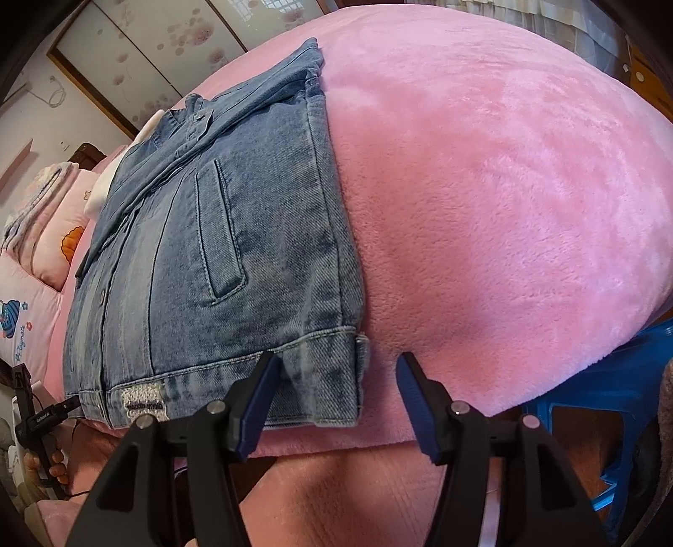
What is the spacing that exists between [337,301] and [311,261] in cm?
2.3

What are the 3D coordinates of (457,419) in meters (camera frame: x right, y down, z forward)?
(0.037, 0.040, 0.066)

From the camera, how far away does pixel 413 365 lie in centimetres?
9.3

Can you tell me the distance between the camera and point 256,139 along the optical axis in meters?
0.173

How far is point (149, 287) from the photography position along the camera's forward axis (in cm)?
16.0

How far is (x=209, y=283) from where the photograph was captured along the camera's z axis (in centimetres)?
13.6

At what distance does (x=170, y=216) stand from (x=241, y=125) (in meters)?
0.116

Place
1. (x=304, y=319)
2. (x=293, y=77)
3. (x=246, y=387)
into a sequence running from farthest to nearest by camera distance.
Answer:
1. (x=293, y=77)
2. (x=304, y=319)
3. (x=246, y=387)

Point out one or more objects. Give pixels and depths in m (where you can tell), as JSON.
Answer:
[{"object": "blue plastic stool", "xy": [610, 404]}, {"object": "jacket", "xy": [219, 261], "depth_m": 0.137}]

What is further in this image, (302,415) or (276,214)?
(276,214)

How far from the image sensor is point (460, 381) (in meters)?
0.087

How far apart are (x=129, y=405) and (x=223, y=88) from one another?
0.637m

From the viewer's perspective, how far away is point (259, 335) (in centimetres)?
11.8

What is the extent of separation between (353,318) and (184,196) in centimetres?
18.8

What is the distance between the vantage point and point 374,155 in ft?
0.405

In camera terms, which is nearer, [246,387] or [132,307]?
[246,387]

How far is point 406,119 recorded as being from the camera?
127 mm

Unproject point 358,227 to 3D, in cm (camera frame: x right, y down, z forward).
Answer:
(1.0, -2.8, 11.4)
